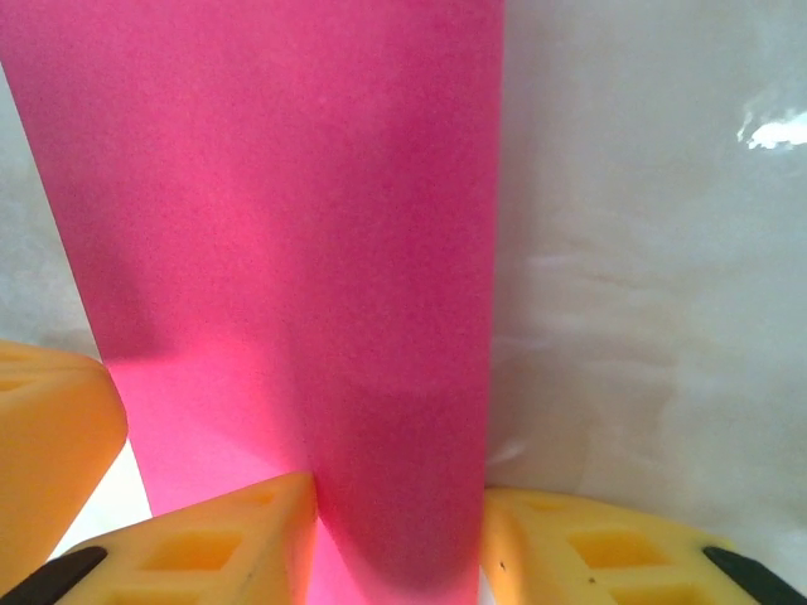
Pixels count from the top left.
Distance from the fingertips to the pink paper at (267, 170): 6 cm.
